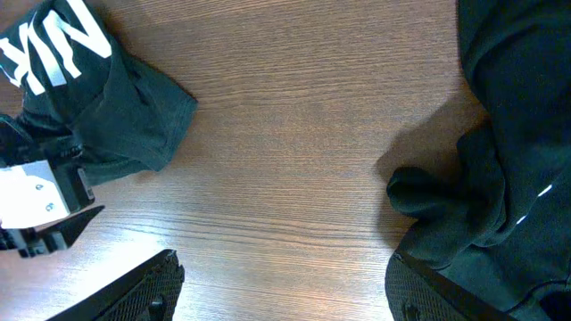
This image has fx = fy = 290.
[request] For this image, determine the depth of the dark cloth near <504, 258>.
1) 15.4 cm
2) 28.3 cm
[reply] 2) 28.3 cm
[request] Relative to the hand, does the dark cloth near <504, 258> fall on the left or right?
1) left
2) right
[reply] 2) right
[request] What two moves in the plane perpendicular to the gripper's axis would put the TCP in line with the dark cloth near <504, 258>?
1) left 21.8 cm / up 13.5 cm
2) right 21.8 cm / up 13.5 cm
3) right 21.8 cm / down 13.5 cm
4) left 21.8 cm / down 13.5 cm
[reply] 3) right 21.8 cm / down 13.5 cm
